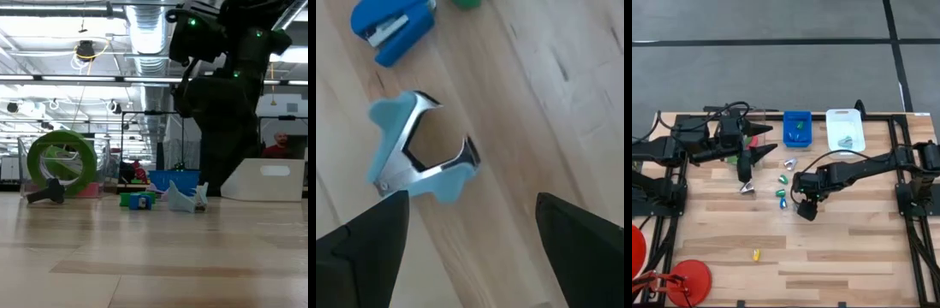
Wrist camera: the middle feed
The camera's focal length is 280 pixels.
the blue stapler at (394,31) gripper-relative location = Left 3.5 centimetres; up 6.5 centimetres; forward 4.4 centimetres
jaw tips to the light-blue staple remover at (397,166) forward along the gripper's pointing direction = 2.5 centimetres
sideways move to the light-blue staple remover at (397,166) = Left 3.4 centimetres
